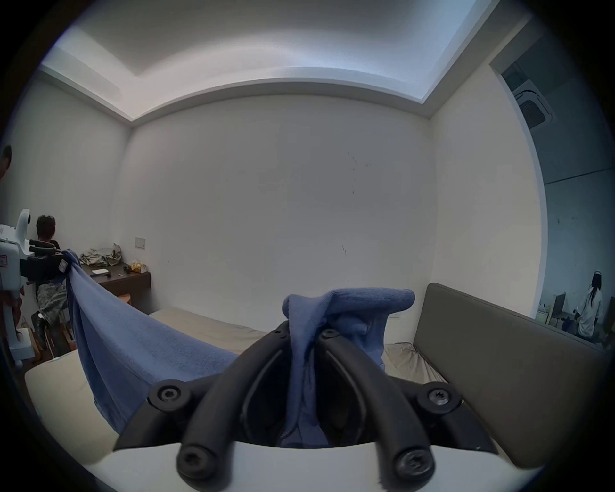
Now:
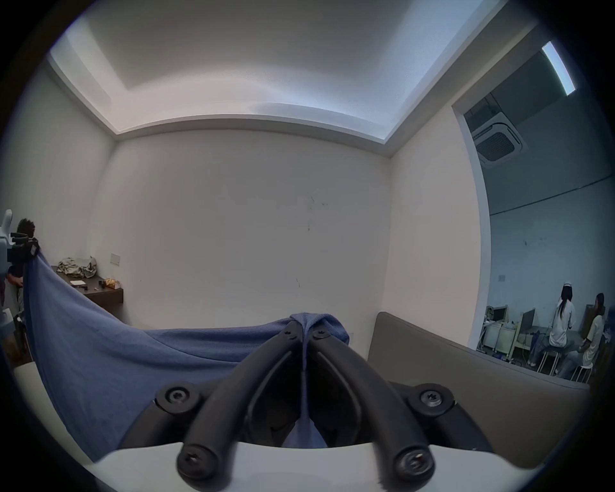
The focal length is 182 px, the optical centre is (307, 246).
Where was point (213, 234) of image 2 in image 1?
[245, 203]
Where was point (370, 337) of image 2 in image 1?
[418, 311]
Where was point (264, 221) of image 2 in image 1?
[302, 184]
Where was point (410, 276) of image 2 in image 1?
[464, 241]
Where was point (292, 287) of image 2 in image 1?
[337, 256]
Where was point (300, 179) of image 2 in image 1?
[337, 139]
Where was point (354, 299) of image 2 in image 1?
[402, 269]
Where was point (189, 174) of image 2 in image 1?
[213, 144]
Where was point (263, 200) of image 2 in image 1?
[299, 162]
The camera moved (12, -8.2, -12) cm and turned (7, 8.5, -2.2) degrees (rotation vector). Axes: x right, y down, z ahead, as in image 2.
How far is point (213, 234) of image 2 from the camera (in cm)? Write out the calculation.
Same point in image 1: (245, 203)
Lens distortion: too large to triangulate
Estimated depth ≈ 124.3 cm
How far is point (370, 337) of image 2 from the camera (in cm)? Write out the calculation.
Same point in image 1: (418, 311)
Lens distortion: too large to triangulate
Estimated depth ≈ 128.4 cm
